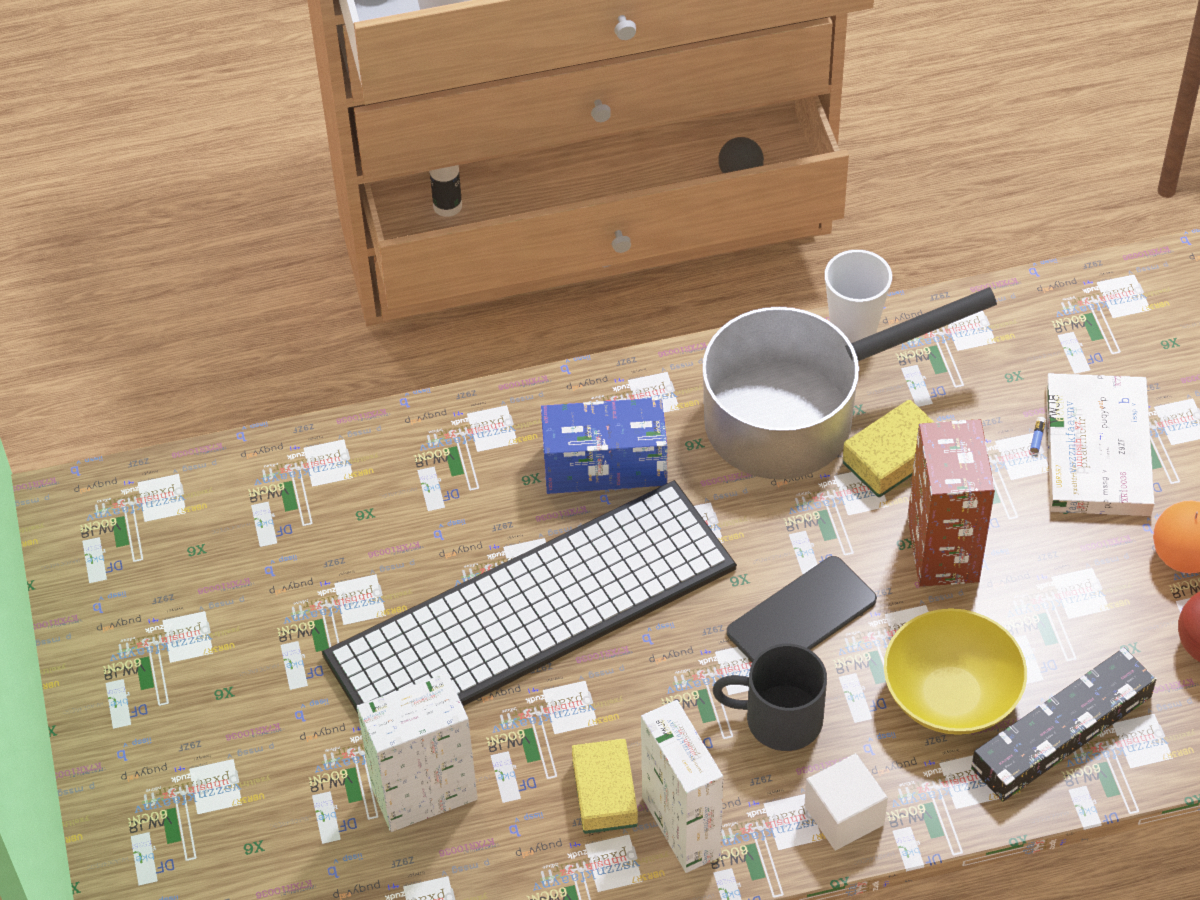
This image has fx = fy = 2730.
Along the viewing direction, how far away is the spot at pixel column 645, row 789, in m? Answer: approx. 2.76 meters
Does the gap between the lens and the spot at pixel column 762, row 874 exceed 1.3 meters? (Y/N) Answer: Y
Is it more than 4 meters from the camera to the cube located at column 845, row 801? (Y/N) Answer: N
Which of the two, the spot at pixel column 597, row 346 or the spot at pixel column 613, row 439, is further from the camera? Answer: the spot at pixel column 597, row 346
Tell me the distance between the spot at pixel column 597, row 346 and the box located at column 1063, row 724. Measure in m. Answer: approx. 1.44 meters
